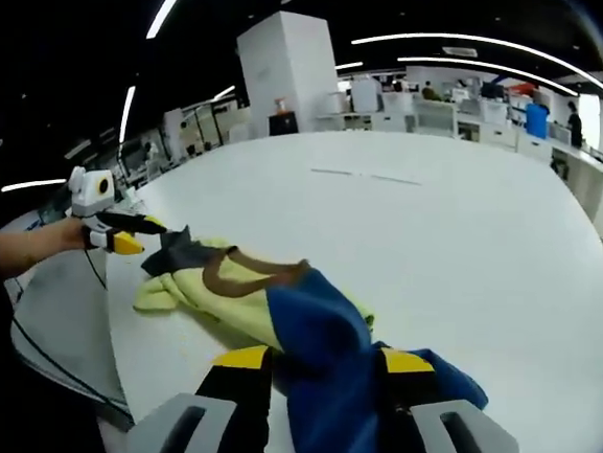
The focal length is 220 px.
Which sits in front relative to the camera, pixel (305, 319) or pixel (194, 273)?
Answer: pixel (305, 319)
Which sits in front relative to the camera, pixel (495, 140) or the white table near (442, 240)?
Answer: the white table near (442, 240)
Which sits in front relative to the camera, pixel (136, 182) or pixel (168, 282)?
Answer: pixel (168, 282)
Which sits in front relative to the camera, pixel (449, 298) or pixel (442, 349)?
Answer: pixel (442, 349)
